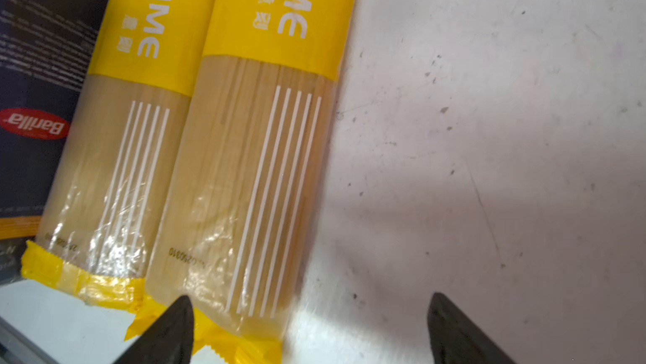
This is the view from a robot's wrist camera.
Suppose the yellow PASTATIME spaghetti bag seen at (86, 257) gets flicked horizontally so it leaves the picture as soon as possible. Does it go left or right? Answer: left
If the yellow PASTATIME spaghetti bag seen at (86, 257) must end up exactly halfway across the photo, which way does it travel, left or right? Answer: right
